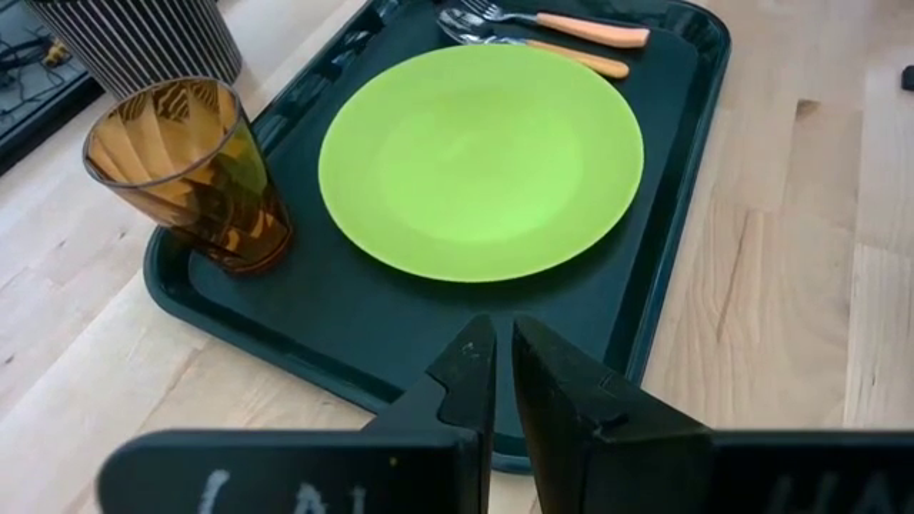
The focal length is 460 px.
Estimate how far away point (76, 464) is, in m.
0.282
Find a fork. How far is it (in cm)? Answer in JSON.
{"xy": [614, 36], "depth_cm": 42.3}
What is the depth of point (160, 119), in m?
0.297
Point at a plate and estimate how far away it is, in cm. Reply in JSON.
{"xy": [483, 149], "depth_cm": 37.4}
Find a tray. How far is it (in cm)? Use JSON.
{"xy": [350, 321], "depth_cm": 31.2}
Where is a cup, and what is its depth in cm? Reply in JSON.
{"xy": [173, 156], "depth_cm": 30.9}
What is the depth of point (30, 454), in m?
0.287
